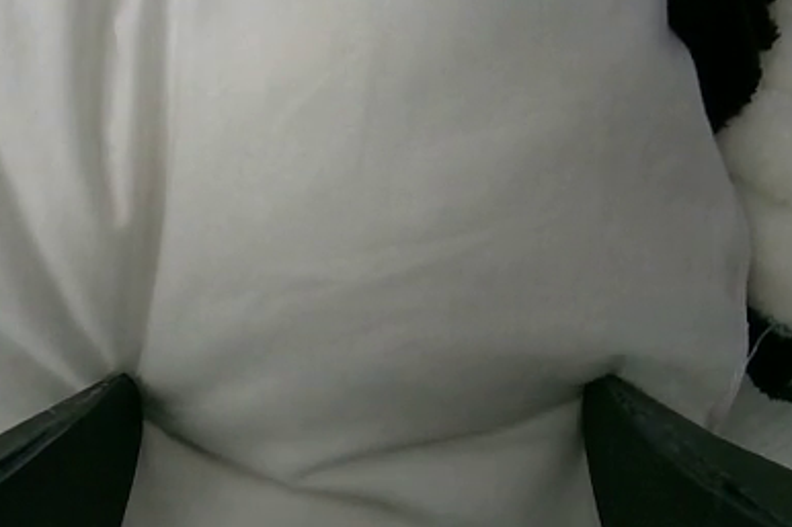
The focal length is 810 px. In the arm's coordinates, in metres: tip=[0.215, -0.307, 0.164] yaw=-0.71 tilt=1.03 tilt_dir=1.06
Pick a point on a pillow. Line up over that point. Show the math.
Pillow: pixel (280, 109)
Going straight down, the gripper lands at: (364, 391)
Gap right in the picture ≈ -0.001 m
Gap up in the picture ≈ 0.041 m
Picture right, in the arm's axes = (cos(yaw), sin(yaw)) = (cos(-0.71), sin(-0.71)) = (0.758, -0.652)
Picture up, in the arm's axes = (-sin(yaw), cos(yaw)) = (0.652, 0.758)
Move = gap right · picture right + gap up · picture up = -0.001 · (0.758, -0.652) + 0.041 · (0.652, 0.758) = (0.026, 0.032) m
Target = tip + move = (0.215, -0.307) + (0.026, 0.032) = (0.241, -0.275) m
Length of the move = √(0.026² + 0.032²) = 0.041 m
Lined up to begin with (within 0.02 m)? 0.041 ≥ 0.02, so no
